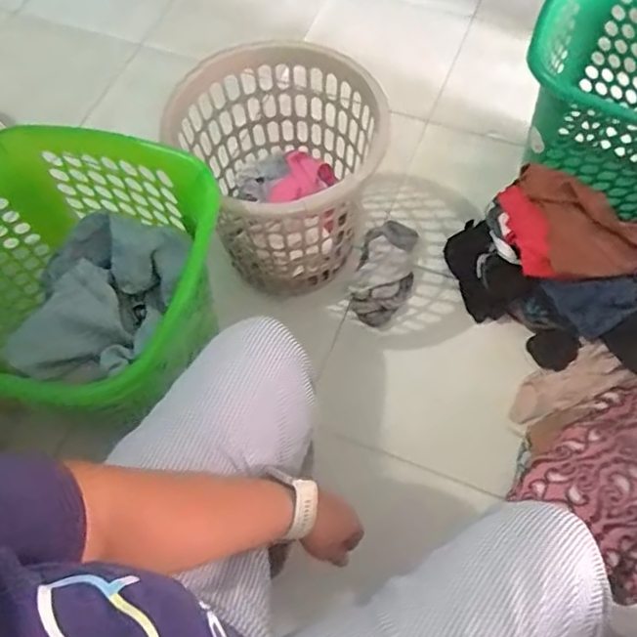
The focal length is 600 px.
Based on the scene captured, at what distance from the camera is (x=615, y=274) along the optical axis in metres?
1.09

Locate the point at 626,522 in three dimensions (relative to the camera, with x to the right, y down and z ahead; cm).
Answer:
(45.3, 30.0, 88.8)

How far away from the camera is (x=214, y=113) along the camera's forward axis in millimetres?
1112

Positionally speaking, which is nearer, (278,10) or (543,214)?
(543,214)

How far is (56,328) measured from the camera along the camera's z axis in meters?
0.89

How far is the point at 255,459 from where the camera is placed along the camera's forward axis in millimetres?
629

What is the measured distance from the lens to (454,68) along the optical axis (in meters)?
1.51

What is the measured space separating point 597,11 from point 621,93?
18.0 centimetres

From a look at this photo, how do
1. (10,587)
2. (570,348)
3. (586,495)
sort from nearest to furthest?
(10,587)
(586,495)
(570,348)

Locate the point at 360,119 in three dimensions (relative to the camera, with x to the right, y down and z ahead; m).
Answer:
(0.078, -0.363, 1.102)

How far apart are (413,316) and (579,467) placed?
41.3 centimetres

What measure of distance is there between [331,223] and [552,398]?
1.691ft

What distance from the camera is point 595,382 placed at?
1.09 meters

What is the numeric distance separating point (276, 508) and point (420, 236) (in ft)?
2.82

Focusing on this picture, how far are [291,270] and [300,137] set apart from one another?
0.29 metres

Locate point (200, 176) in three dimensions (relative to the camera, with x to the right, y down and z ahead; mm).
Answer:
(-167, -202, 858)

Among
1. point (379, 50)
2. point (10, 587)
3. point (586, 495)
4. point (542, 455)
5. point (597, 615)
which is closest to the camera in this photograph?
point (10, 587)

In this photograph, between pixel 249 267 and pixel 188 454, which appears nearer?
pixel 188 454

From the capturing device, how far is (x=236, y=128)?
3.846 ft

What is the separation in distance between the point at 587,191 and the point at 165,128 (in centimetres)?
73.9

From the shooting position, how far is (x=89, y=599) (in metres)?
0.28

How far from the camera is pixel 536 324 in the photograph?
3.806 ft

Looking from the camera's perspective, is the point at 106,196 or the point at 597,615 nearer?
the point at 597,615
